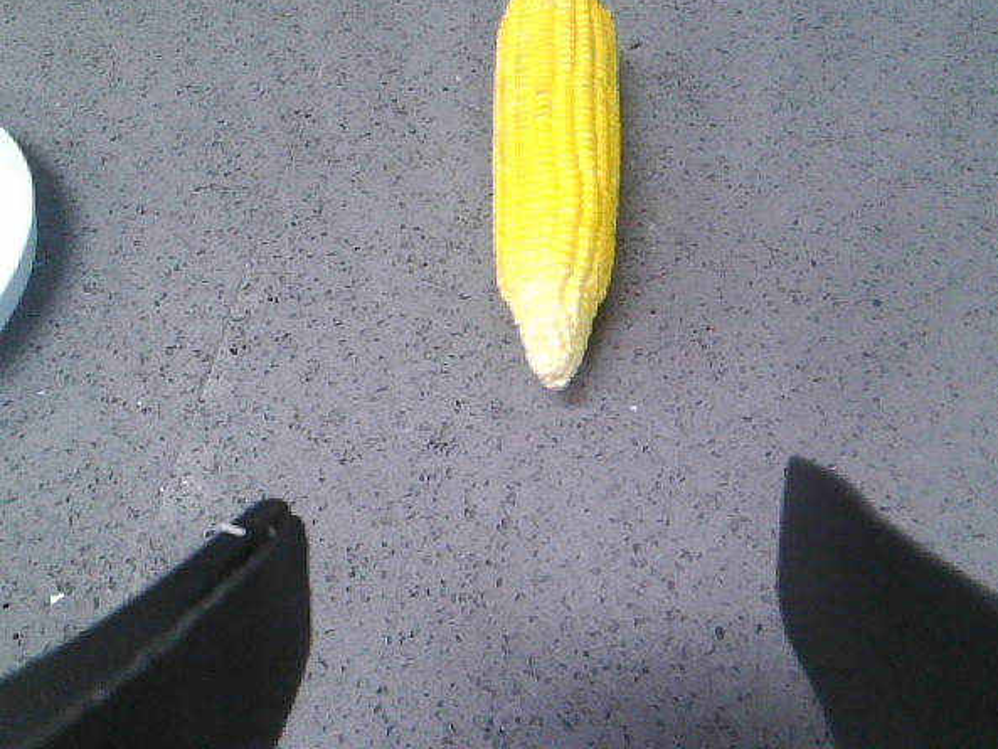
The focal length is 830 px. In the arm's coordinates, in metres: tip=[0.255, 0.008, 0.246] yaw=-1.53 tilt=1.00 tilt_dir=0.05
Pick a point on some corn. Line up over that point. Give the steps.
Corn: pixel (556, 84)
Spot straight below the gripper: (562, 744)
Offset right in the picture ≈ 0.004 m
Offset up in the picture ≈ 0.212 m
Picture right, in the arm's axes = (cos(yaw), sin(yaw)) = (cos(-1.53), sin(-1.53)) = (0.041, -0.999)
Picture up, in the arm's axes = (-sin(yaw), cos(yaw)) = (0.999, 0.041)
Move = offset right × picture right + offset up × picture up = 0.004 × (0.041, -0.999) + 0.212 × (0.999, 0.041) = (0.212, 0.005) m
Goal = tip + move = (0.255, 0.008) + (0.212, 0.005) = (0.467, 0.013) m
Distance to move = √(0.212² + 0.005²) = 0.212 m
Lined up to begin with (within 0.02 m)? 0.212 ≥ 0.02, so no
